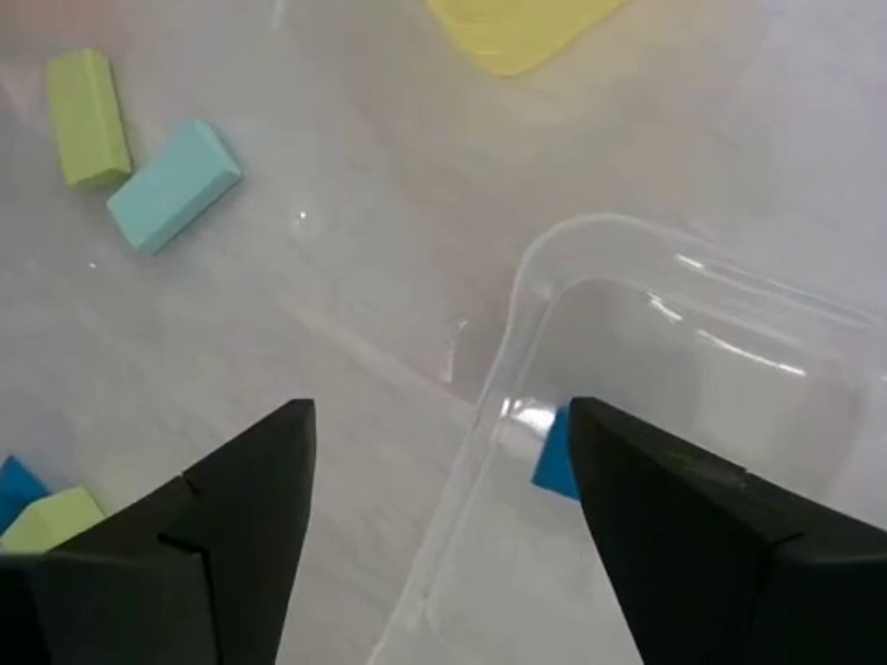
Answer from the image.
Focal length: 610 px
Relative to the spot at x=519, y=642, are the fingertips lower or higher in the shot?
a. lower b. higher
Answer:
b
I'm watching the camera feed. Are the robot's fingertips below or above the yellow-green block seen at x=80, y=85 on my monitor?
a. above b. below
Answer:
b
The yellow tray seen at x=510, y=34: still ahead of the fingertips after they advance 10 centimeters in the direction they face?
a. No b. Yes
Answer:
b
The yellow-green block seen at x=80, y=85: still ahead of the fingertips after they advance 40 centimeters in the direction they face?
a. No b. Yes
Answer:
a
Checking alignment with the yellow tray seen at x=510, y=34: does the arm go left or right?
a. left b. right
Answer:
b
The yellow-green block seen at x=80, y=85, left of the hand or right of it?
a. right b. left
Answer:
b
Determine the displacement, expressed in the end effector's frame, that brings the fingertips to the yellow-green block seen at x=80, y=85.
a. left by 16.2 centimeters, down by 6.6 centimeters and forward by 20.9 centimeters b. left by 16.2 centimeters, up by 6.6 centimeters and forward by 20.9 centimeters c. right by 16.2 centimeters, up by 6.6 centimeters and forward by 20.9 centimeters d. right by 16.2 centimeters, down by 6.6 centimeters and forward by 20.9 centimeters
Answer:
b
